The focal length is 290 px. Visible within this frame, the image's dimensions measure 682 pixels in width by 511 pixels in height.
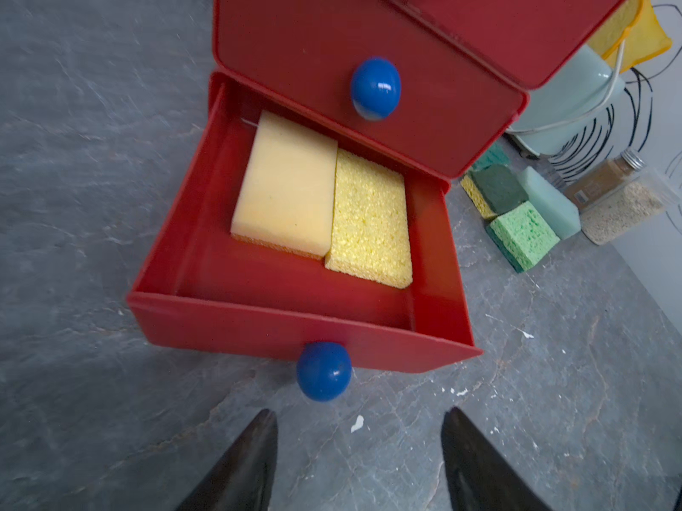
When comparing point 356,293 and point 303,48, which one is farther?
point 356,293

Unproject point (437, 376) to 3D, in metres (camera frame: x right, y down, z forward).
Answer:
(0.079, 0.092, 0.228)

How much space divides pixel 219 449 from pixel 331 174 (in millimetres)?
197

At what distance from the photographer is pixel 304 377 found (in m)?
0.15

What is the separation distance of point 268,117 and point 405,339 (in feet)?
0.67

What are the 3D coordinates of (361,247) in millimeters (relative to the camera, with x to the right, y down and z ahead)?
(18, -6, 237)

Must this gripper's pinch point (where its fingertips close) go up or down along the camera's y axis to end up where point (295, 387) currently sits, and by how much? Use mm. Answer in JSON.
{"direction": "down", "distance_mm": 27}

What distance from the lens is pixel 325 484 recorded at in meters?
0.16

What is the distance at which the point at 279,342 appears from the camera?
0.520ft

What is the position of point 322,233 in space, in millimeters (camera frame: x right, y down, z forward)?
(-13, -16, 221)

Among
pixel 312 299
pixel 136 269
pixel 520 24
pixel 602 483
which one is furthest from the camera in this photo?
pixel 602 483

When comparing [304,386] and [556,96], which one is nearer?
[304,386]

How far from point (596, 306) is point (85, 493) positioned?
54.2cm

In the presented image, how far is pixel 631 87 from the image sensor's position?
520mm

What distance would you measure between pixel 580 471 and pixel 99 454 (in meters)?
0.35

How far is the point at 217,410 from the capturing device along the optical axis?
162mm

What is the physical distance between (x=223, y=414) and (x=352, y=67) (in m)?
0.20

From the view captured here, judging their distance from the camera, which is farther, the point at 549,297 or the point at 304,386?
the point at 549,297

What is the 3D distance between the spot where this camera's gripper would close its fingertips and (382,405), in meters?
0.12

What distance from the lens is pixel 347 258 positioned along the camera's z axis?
0.744 feet

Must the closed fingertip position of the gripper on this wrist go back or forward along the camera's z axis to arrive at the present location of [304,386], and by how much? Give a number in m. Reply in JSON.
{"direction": "forward", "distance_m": 0.055}

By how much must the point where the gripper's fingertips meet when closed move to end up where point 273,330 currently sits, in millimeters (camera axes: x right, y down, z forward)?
(-39, -16, 51)

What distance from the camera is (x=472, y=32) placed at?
0.503ft

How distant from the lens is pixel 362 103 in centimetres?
17.0

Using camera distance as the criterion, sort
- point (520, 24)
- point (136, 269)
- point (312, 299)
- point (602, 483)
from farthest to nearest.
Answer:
point (602, 483) > point (312, 299) > point (136, 269) > point (520, 24)

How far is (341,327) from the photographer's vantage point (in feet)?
0.46

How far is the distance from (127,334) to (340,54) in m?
0.19
